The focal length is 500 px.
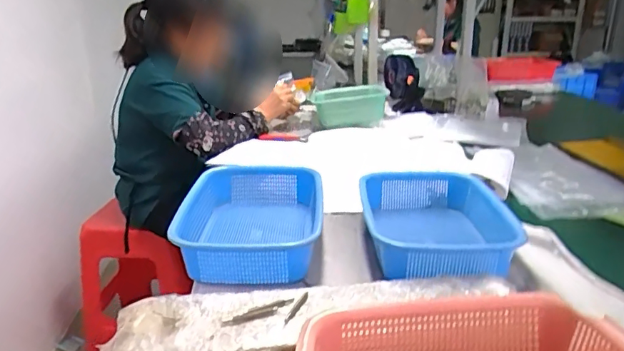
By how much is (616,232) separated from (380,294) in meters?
0.507

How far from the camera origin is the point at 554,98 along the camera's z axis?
6.043ft

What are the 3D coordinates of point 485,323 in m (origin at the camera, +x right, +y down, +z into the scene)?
(0.179, 0.153, 0.512)

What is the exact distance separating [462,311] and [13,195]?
5.148ft

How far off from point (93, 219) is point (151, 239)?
0.621 feet

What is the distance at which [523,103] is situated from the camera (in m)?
1.749

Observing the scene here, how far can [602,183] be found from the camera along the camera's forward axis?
1.006m

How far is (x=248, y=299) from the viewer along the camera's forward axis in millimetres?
567

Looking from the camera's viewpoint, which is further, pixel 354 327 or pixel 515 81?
pixel 515 81

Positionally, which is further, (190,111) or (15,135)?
(15,135)

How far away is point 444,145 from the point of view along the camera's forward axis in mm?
1275

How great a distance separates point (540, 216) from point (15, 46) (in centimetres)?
147.9

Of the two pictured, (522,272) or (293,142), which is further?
(293,142)

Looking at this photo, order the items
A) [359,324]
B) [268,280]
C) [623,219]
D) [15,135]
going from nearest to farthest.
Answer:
1. [359,324]
2. [268,280]
3. [623,219]
4. [15,135]

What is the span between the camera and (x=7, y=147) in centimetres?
156.3

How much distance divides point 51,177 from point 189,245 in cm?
116.4

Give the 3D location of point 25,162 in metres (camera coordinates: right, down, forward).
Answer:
(-0.910, -0.042, 1.573)

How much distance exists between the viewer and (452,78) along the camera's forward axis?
6.015 feet

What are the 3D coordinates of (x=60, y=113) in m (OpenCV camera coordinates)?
(-0.767, -0.188, 1.511)

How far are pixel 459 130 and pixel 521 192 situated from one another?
0.387 meters

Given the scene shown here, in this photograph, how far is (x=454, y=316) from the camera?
19.84 inches

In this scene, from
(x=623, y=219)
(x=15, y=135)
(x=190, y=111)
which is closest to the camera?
(x=623, y=219)

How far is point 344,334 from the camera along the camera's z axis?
0.496m
